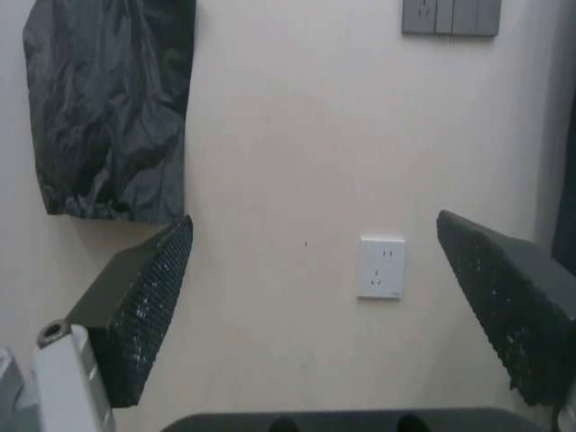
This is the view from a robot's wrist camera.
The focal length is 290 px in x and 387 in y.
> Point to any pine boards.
No pine boards visible
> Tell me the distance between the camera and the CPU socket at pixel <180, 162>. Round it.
Can't see any CPU socket
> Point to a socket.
<381, 267>
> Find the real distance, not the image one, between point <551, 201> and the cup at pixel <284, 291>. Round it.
No cup visible
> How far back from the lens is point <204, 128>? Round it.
~53 centimetres
